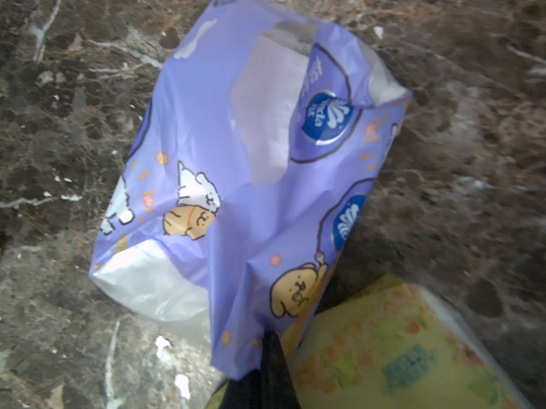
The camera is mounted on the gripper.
Query: Which is the far one, the surface at (x=175, y=339) or the surface at (x=114, y=211)? Reply in plain English.
Result: It's the surface at (x=175, y=339).
Query: Does the surface at (x=302, y=324) lie beyond 6 cm of the camera? Reply YES or NO.
Result: YES
Query: Estimate depth: the surface at (x=467, y=149). Answer in cm. Roughly is fine. Reply in plain English.
Result: The surface at (x=467, y=149) sits about 14 cm away.
Query: What distance is the surface at (x=124, y=123) from the camera at? Answer in cm. Roughly is fine. Reply in plain English.
Result: Its depth is about 16 cm.
Query: Checking: how far is the surface at (x=127, y=386) from my camera right now? Answer in cm. Roughly is fine. Reply in plain English.
Result: Depth: 13 cm.
